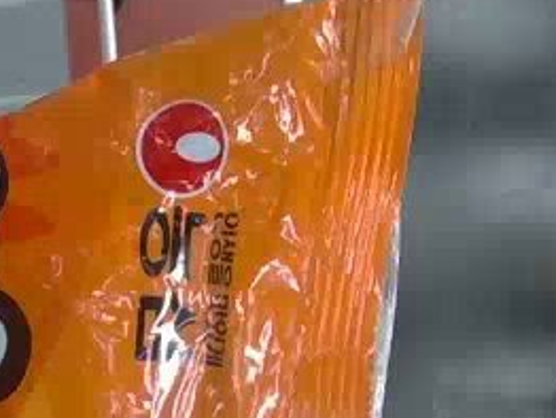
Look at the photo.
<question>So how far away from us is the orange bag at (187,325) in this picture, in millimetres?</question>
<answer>The camera is 131mm from the orange bag at (187,325).</answer>
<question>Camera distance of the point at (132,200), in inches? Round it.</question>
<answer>Looks like 5in.</answer>
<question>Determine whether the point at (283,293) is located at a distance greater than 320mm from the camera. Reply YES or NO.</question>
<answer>NO</answer>
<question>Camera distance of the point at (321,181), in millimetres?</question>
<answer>Somewhere near 136mm.</answer>
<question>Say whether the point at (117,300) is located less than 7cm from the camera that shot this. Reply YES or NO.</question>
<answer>NO</answer>
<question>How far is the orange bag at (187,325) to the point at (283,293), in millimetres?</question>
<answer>About 16mm apart.</answer>
